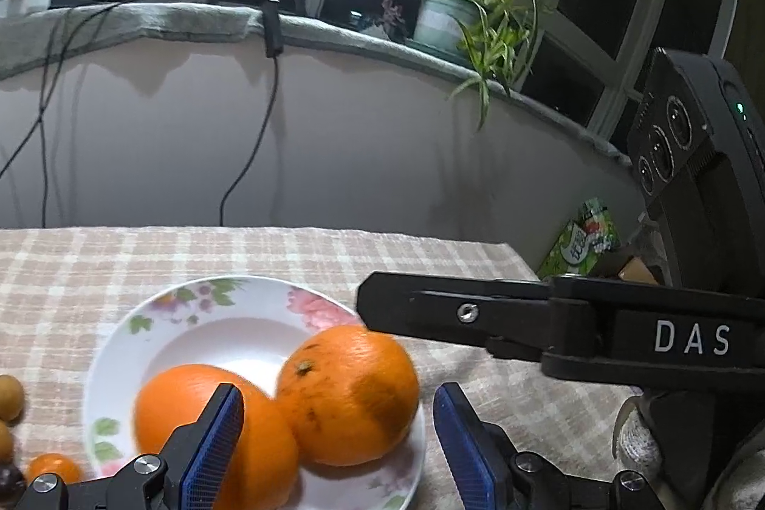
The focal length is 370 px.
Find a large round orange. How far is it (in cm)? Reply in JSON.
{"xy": [349, 383], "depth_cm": 15.9}
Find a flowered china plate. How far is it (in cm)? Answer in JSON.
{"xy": [237, 323], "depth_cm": 23.0}
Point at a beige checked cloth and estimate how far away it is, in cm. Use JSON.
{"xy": [25, 304], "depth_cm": 20.1}
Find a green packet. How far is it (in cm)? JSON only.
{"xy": [589, 236], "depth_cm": 67.2}
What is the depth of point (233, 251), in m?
0.31
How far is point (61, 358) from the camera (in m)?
0.19
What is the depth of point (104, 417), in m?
0.15
